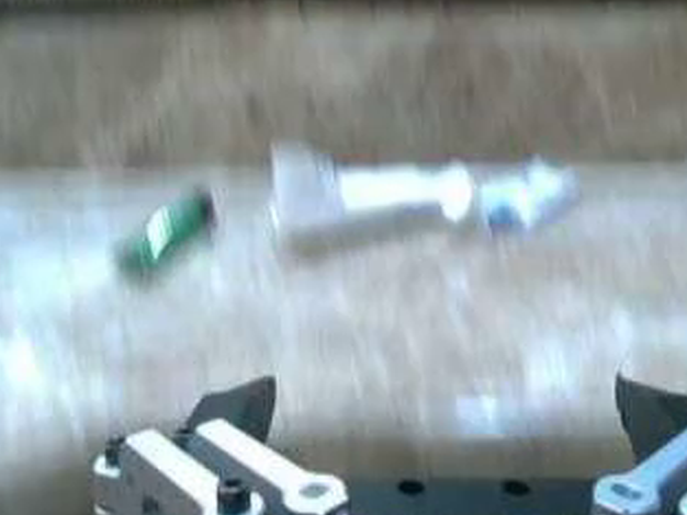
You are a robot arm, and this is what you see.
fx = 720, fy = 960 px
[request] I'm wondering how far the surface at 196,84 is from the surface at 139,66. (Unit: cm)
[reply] 6.1 centimetres.
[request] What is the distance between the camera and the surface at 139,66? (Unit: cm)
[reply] 75.2 centimetres.
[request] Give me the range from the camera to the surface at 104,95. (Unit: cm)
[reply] 76.7 centimetres.
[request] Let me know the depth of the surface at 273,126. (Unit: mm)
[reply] 746 millimetres.
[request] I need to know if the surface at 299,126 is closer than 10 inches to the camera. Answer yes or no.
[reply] No.
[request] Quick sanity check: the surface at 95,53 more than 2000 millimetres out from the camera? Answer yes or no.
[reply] No.
